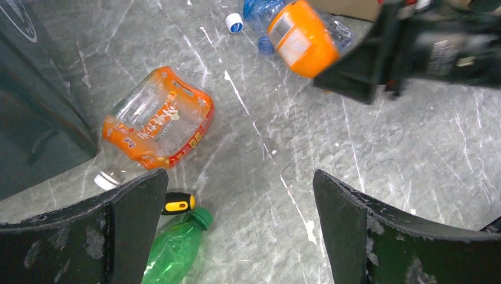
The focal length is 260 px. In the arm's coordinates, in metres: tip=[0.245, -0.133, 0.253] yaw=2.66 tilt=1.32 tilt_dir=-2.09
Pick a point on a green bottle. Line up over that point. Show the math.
Green bottle: at (174, 247)
Where the gripper would land: (223, 224)
Gap right in the picture ~ -0.061 m
Gap up in the picture ~ -0.033 m
Picture right, in the arm's axes = (cos(yaw), sin(yaw)) = (cos(2.66), sin(2.66)) = (-0.886, 0.463)
Picture up, in the arm's axes = (-sin(yaw), cos(yaw)) = (-0.463, -0.886)
Move = gap right * picture right + gap up * picture up = -0.061 * (-0.886, 0.463) + (-0.033) * (-0.463, -0.886) = (0.069, 0.001) m
Goal = tip + move = (0.245, -0.133) + (0.069, 0.001) = (0.314, -0.132) m
Distance to move = sqrt(0.069**2 + 0.001**2) = 0.069 m
Lined up before moving (within 0.02 m)? 0.069 >= 0.02, so no
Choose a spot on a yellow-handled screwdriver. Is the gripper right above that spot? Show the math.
Yellow-handled screwdriver: at (179, 200)
Where the gripper would land: (223, 224)
Gap right in the picture ~ -0.062 m
Gap up in the picture ~ 0.026 m
Picture right, in the arm's axes = (cos(yaw), sin(yaw)) = (cos(2.66), sin(2.66)) = (-0.886, 0.463)
Picture up, in the arm's axes = (-sin(yaw), cos(yaw)) = (-0.463, -0.886)
Move = gap right * picture right + gap up * picture up = -0.062 * (-0.886, 0.463) + 0.026 * (-0.463, -0.886) = (0.043, -0.052) m
Goal = tip + move = (0.245, -0.133) + (0.043, -0.052) = (0.288, -0.185) m
Distance to move = sqrt(0.043**2 + (-0.052)**2) = 0.067 m
Lined up (within 0.02 m)? 0.067 >= 0.02, so no
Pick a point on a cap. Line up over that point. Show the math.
Cap: at (234, 21)
Where the gripper would land: (223, 224)
Gap right in the picture ~ -0.001 m
Gap up in the picture ~ 0.356 m
Picture right, in the arm's axes = (cos(yaw), sin(yaw)) = (cos(2.66), sin(2.66)) = (-0.886, 0.463)
Picture up, in the arm's axes = (-sin(yaw), cos(yaw)) = (-0.463, -0.886)
Move = gap right * picture right + gap up * picture up = -0.001 * (-0.886, 0.463) + 0.356 * (-0.463, -0.886) = (-0.164, -0.316) m
Goal = tip + move = (0.245, -0.133) + (-0.164, -0.316) = (0.081, -0.449) m
Distance to move = sqrt((-0.164)**2 + (-0.316)**2) = 0.356 m
Lined up before moving (within 0.02 m)? 0.356 >= 0.02, so no
